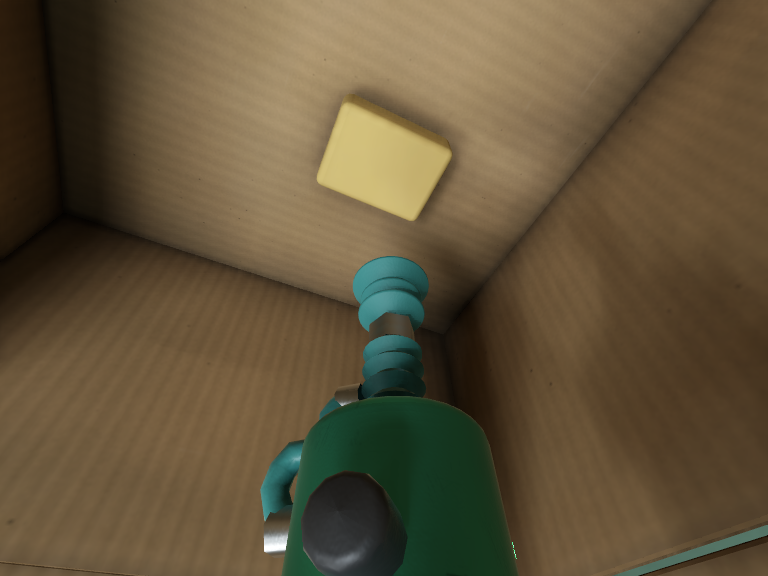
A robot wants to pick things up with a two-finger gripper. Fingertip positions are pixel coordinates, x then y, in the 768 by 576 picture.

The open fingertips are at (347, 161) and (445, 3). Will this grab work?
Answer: No

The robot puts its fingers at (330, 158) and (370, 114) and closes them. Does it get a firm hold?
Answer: No

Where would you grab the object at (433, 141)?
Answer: [[360, 206], [411, 93]]

